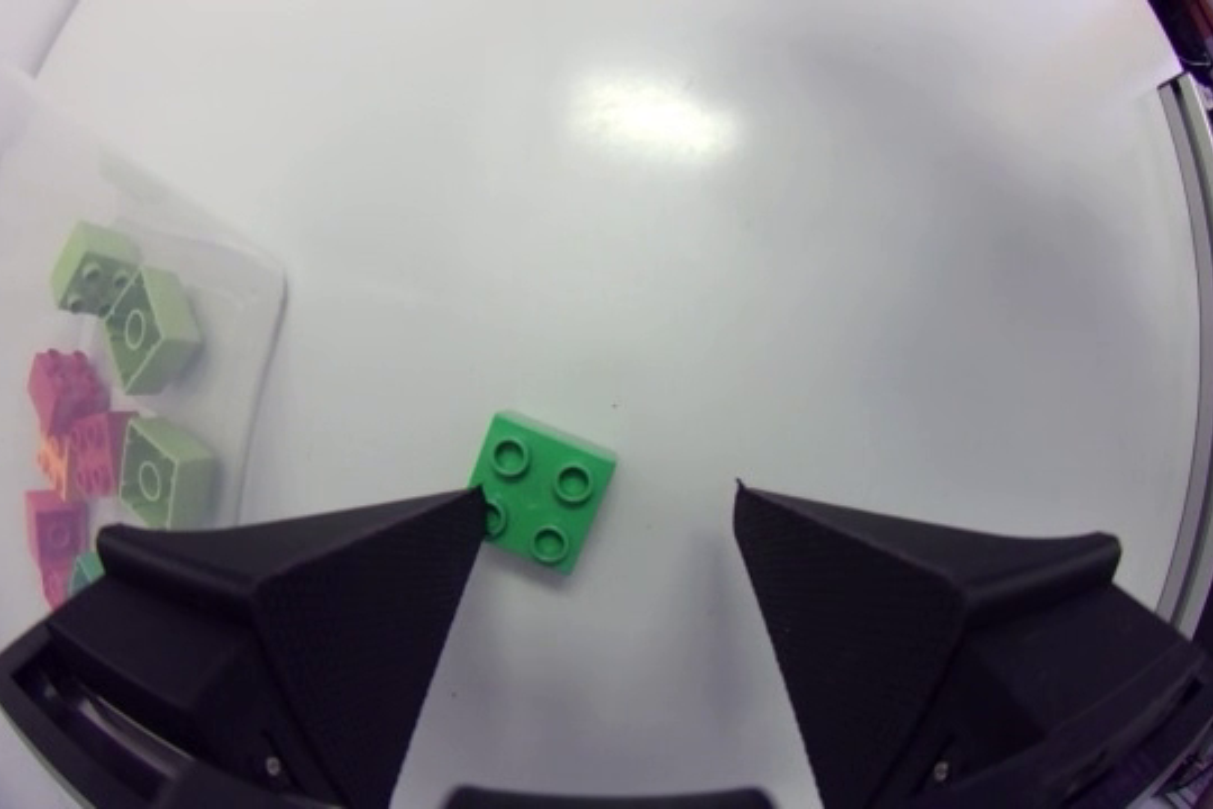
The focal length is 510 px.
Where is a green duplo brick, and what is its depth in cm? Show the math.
Location: (544, 488)
Edge pixels: (475, 468), (594, 515)
Apparent size = √((594 − 475)² + (515 − 468)²) = 128 px
Actual size ≈ 3.1 cm
Depth = focal length × actual size ÷ apparent size = 510 × 3.1 ÷ 128 = 12.4 cm
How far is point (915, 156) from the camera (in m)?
0.142
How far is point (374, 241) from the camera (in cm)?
14.1
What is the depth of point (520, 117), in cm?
14.2
